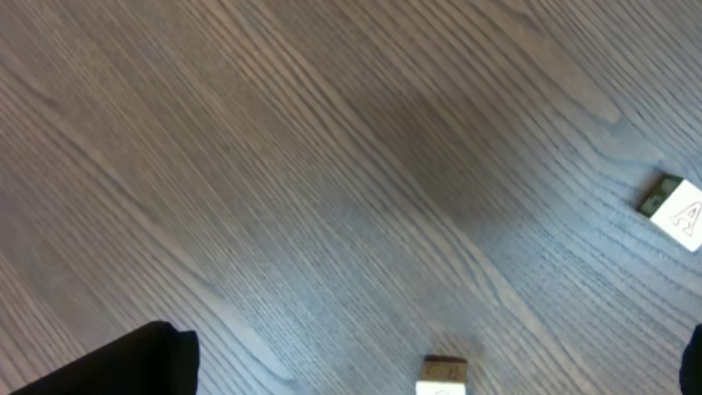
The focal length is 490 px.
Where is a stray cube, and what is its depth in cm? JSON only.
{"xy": [440, 386], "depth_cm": 30.1}
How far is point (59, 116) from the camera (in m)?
0.357
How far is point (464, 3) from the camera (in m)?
0.305
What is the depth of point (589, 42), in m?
0.296
